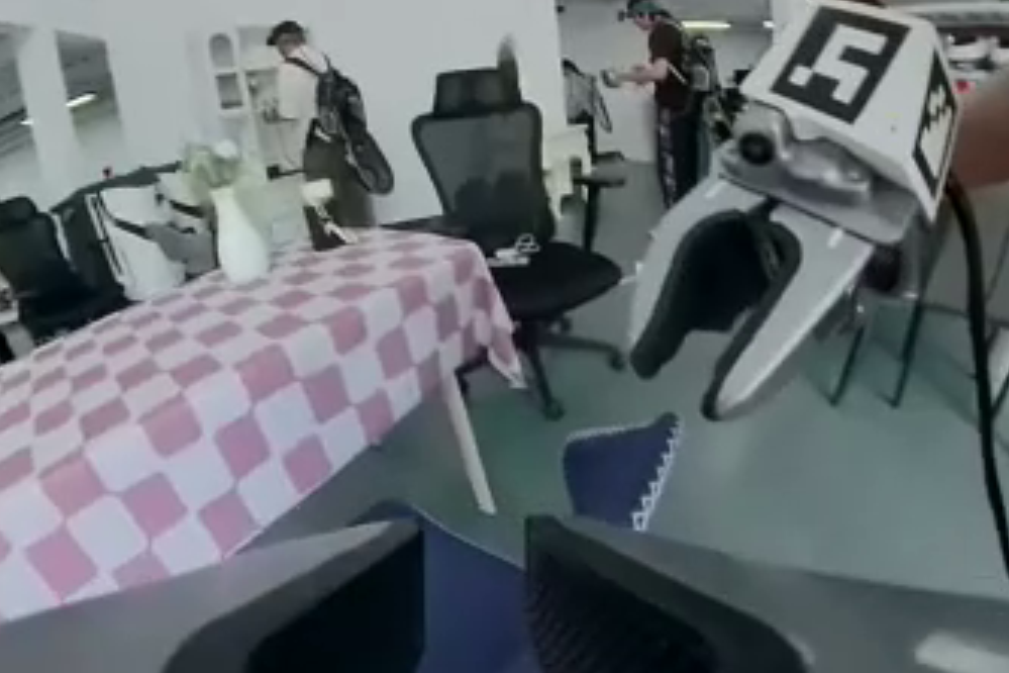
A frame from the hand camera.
> Do you know how wide the backrest at (480, 153) is?
(a) 0.15 m (b) 0.25 m (c) 0.70 m (d) 0.41 m
(d)
